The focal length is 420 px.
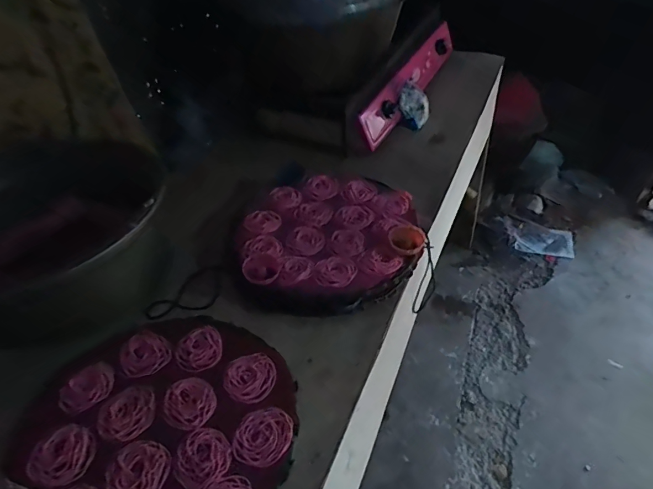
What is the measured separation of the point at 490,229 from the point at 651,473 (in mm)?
1245

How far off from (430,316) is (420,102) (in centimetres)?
102.0

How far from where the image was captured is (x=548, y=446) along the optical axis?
145.1 centimetres

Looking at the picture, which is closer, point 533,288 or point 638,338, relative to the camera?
point 638,338

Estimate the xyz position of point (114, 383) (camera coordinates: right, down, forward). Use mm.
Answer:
(-318, 208, 626)

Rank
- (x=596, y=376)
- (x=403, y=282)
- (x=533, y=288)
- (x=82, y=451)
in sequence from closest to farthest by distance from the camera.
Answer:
(x=82, y=451)
(x=403, y=282)
(x=596, y=376)
(x=533, y=288)

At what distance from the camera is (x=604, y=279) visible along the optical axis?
1982 millimetres

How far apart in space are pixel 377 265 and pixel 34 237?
779 mm

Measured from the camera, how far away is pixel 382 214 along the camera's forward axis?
817 mm

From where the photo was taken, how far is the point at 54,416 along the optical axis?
0.60m

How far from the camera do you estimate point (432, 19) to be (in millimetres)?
1541

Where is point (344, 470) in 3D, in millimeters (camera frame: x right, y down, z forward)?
(27, 341, 630)

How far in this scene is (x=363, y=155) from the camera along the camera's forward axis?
1.10 metres

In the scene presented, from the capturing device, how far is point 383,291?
0.70 meters

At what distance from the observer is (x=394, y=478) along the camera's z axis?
140.2 cm

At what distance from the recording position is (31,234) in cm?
93.7

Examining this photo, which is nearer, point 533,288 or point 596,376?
point 596,376

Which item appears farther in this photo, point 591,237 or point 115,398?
point 591,237

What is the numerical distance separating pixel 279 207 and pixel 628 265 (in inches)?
76.76

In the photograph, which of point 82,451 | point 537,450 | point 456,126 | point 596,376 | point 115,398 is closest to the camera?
point 82,451

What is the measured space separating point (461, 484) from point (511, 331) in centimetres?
72.3

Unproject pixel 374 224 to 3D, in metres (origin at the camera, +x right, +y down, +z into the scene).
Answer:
(0.092, -0.037, 0.799)

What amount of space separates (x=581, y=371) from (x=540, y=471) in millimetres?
485
